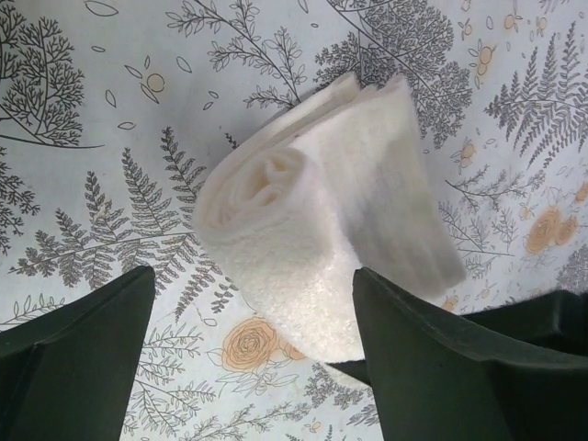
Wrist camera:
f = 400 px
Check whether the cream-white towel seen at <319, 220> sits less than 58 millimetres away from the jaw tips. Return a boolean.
True
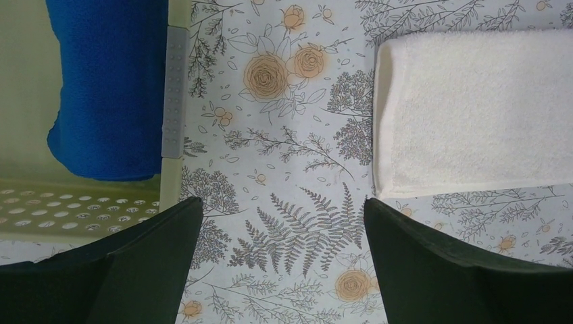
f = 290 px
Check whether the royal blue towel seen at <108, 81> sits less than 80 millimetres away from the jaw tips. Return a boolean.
False
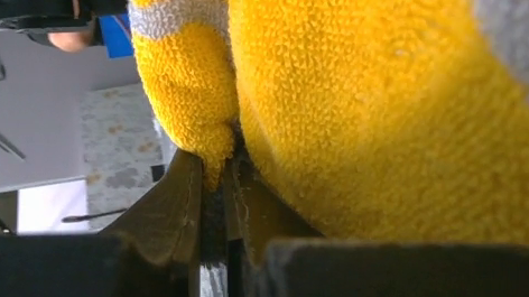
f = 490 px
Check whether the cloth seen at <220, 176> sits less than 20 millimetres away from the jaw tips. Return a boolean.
False
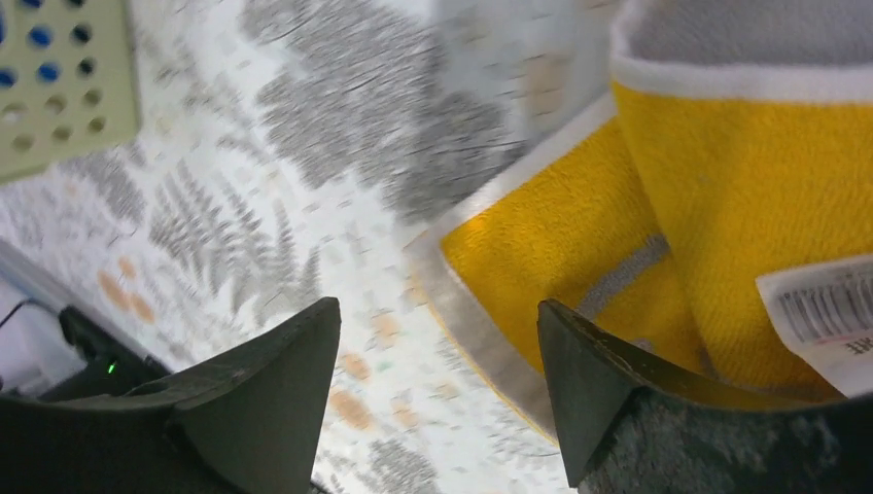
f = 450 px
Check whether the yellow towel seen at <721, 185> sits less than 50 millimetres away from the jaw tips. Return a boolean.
False
